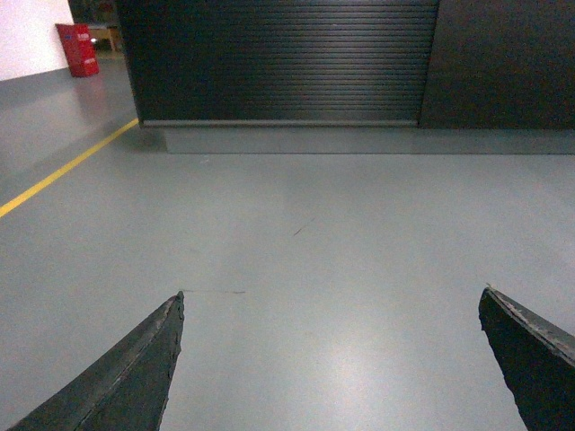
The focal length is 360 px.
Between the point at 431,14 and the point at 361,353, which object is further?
the point at 431,14

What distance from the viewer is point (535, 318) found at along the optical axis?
8.0 centimetres

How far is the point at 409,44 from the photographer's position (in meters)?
1.556

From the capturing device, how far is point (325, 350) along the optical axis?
2.673 ft

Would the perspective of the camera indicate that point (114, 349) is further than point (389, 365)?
No

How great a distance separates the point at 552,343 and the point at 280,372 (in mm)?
761

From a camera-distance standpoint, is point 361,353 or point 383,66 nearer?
point 361,353

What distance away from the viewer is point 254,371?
0.773m

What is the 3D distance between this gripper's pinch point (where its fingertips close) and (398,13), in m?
1.724

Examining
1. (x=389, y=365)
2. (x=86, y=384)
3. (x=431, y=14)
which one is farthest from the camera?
(x=431, y=14)

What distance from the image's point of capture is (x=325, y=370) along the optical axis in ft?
2.537

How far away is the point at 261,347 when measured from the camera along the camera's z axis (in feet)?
2.703

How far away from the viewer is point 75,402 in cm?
6.6

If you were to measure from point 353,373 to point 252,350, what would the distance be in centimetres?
22.8

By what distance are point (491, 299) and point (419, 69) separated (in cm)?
171.4

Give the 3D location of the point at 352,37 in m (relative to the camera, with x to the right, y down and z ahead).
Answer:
(0.258, -0.795, 1.559)

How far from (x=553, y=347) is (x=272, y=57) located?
1.701 m

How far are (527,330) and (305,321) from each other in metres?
0.835

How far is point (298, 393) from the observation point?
730 mm

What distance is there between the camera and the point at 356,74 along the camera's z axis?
160.3 cm

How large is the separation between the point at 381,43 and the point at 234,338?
1.364m

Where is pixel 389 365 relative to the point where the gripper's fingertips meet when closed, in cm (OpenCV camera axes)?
(19.9, 28.8, 67.9)

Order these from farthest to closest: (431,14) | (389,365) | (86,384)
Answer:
1. (431,14)
2. (389,365)
3. (86,384)

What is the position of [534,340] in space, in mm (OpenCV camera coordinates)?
(51, 25, 77)

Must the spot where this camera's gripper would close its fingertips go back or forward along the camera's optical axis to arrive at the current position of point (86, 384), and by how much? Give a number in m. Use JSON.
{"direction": "back", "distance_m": 0.031}

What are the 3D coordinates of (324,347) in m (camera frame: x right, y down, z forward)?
(0.072, 0.286, 0.822)

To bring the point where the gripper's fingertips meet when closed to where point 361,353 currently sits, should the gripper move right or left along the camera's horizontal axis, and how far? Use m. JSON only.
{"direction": "right", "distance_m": 0.145}
